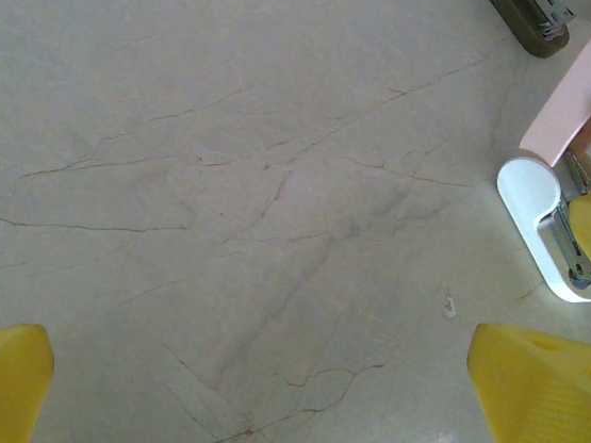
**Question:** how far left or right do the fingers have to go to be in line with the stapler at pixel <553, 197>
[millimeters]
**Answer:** Right 117 millimeters.

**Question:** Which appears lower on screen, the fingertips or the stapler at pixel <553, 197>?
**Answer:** The fingertips.

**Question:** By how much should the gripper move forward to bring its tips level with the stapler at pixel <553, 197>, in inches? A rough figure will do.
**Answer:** 3 inches.

